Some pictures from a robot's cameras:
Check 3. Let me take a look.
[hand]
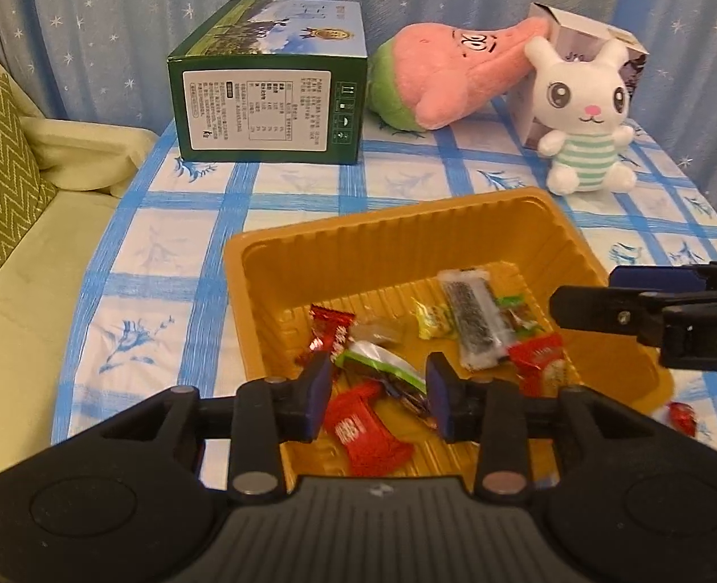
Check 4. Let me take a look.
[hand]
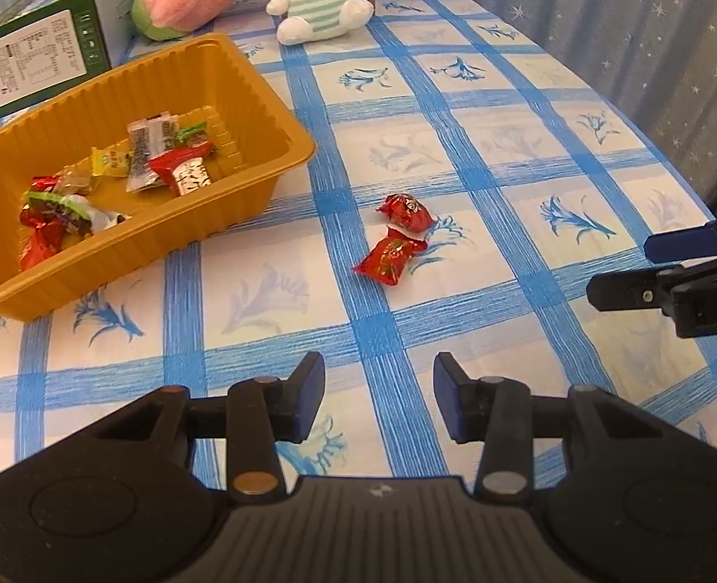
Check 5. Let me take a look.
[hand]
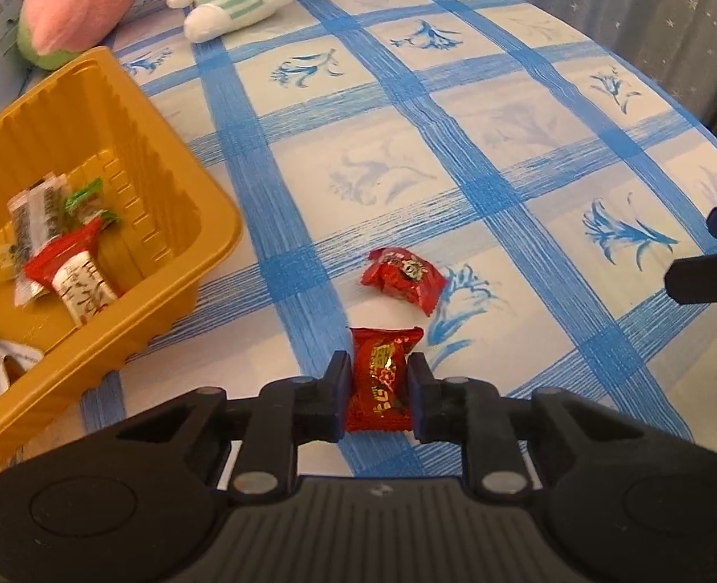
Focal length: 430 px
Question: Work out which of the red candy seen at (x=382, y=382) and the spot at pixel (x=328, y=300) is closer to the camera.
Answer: the red candy seen at (x=382, y=382)

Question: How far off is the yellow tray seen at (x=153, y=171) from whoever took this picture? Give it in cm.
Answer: 17.9 cm

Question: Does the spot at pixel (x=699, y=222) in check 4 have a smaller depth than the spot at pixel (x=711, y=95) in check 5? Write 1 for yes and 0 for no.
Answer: 1

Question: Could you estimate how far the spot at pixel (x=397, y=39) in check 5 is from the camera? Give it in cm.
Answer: 30.6 cm

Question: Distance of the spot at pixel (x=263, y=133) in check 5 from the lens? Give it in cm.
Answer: 25.5 cm

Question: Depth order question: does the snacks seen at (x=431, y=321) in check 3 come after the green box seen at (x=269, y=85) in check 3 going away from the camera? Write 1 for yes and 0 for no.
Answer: 0

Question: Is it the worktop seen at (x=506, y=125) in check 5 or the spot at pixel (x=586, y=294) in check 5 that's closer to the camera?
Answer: the spot at pixel (x=586, y=294) in check 5

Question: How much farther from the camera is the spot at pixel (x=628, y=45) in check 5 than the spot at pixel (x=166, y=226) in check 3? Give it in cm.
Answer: 37.0 cm

